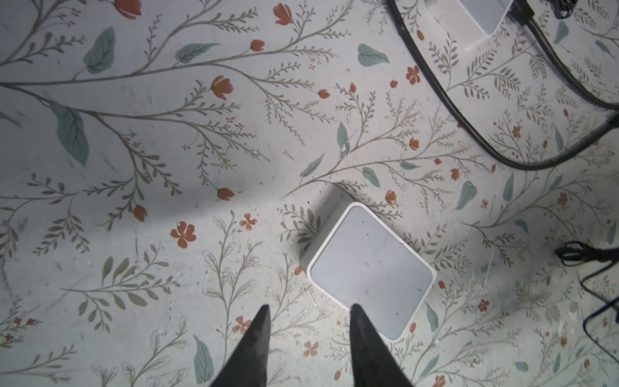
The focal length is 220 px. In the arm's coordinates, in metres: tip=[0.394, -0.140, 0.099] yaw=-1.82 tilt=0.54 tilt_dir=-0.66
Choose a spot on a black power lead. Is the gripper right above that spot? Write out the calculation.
Black power lead: at (566, 152)
Going straight down, the gripper lands at: (282, 263)
Gap right in the image ≈ 0.344 m
Gap up in the image ≈ 0.100 m
Image right, in the arm's axes = (cos(yaw), sin(yaw)) = (cos(-1.82), sin(-1.82)) = (-0.247, -0.969)
Image up, in the arm's axes = (-sin(yaw), cos(yaw)) = (0.969, -0.247)
Move = gap right · image right + gap up · image up = 0.344 · (-0.247, -0.969) + 0.100 · (0.969, -0.247) = (0.012, -0.358) m
Goal = tip + move = (0.394, -0.140) + (0.012, -0.358) = (0.406, -0.498) m
Length of the move = √(0.012² + (-0.358)²) = 0.358 m
Lined up (within 0.02 m)? 0.358 ≥ 0.02, so no
